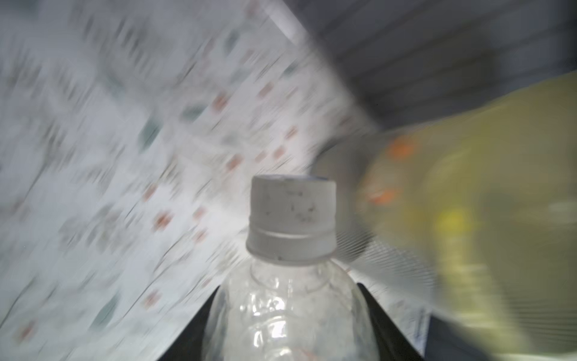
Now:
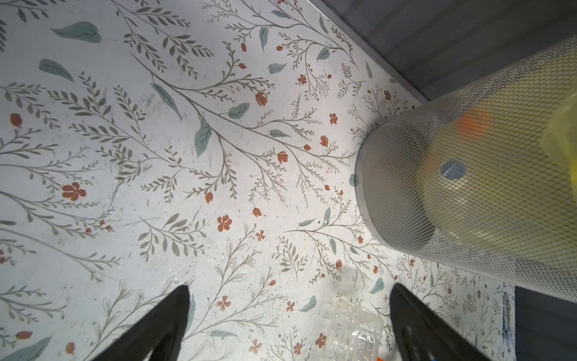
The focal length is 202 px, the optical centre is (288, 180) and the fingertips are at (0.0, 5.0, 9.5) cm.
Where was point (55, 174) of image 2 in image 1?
out of view
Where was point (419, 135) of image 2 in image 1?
[363, 160]
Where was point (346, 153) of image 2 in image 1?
[300, 166]
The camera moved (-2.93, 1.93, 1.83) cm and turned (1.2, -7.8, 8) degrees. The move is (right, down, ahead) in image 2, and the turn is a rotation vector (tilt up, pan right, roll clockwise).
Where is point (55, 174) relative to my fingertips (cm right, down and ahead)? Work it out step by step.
In image 1: out of view, so can't triangulate
Depth by eye ≈ 16.6 cm
Right of the camera = (x - centre x) * depth / focal length = (55 - 288) * 16.6 / 202 = -19.1 cm
Down from the camera = (y - centre y) * depth / focal length = (174 - 180) * 16.6 / 202 = -0.5 cm
From the fingertips = (right, down, depth) - fingertips = (-19.1, -0.5, 16.6) - (0.0, 5.0, 9.5) = (-19.1, -5.5, 7.1) cm
Between the fingers? no
